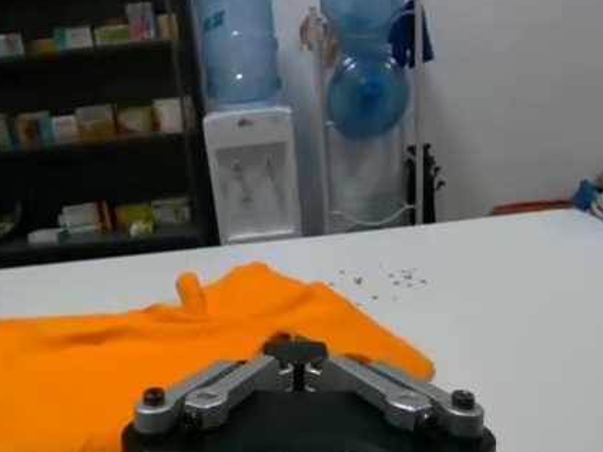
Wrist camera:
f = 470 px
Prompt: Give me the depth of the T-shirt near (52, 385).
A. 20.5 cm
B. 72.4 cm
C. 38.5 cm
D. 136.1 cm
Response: C

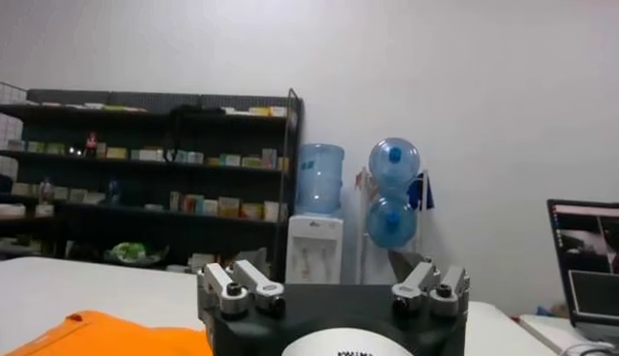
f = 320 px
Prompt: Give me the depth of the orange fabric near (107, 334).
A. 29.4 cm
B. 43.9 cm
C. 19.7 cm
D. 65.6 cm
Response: B

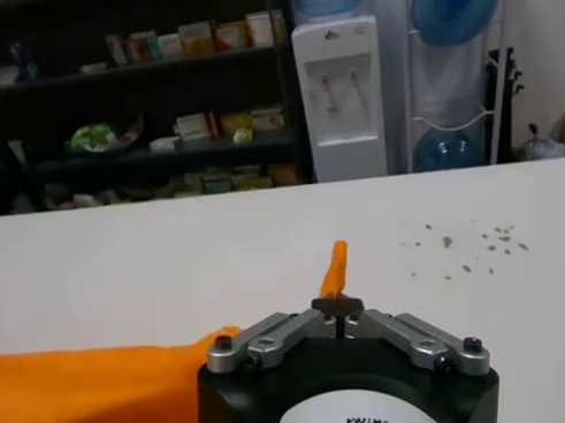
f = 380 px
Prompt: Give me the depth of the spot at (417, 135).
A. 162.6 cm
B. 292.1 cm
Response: A

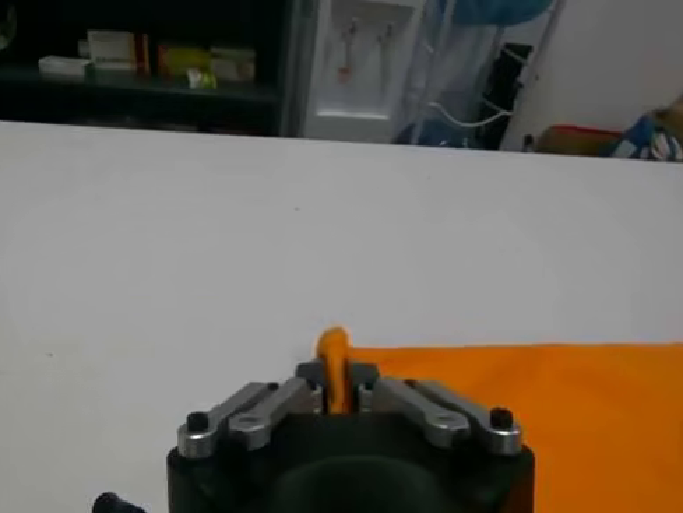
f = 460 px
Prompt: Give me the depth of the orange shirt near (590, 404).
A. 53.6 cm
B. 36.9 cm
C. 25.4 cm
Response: C

